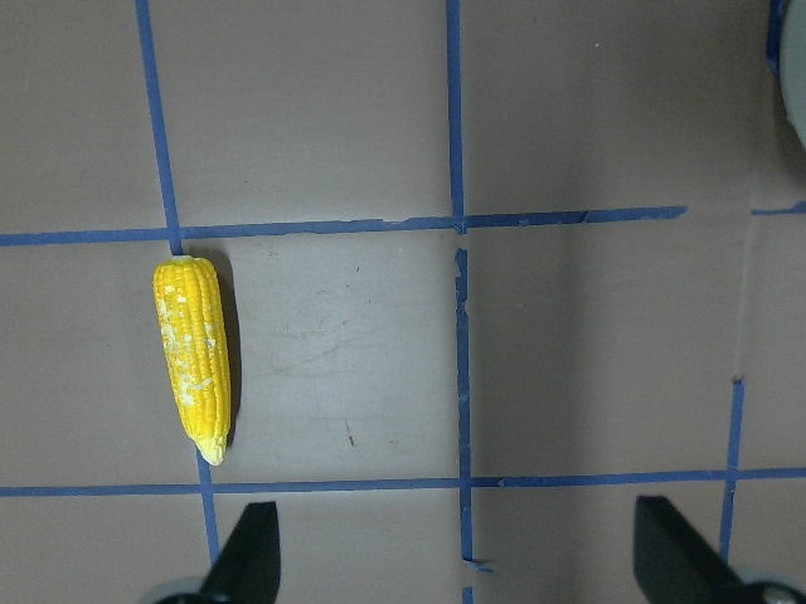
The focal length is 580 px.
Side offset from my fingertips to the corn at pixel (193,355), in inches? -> From here, 7.2 inches to the left.
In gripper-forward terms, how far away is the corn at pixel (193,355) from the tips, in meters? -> About 0.297 meters, forward only.
